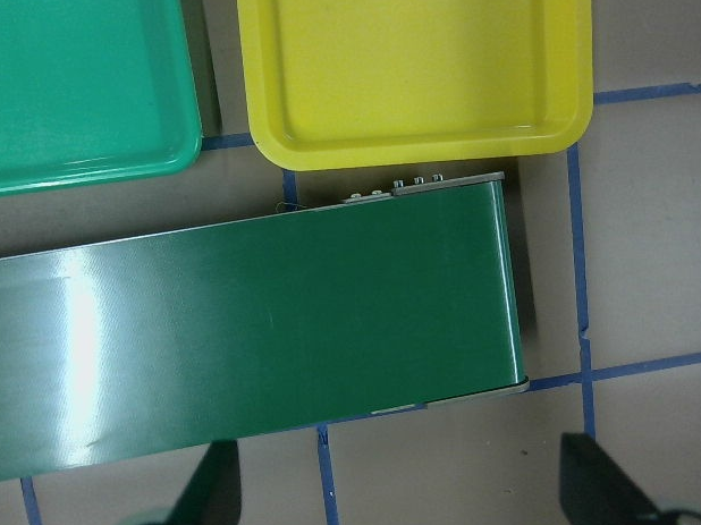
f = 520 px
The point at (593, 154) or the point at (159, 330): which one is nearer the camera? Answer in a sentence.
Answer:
Between the point at (593, 154) and the point at (159, 330), the one that comes first in depth is the point at (159, 330).
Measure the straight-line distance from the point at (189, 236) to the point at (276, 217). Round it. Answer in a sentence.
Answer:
The distance from the point at (189, 236) to the point at (276, 217) is 6 centimetres.
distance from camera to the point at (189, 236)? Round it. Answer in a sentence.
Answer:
From the viewpoint of this photo, the point at (189, 236) is 35 centimetres away.
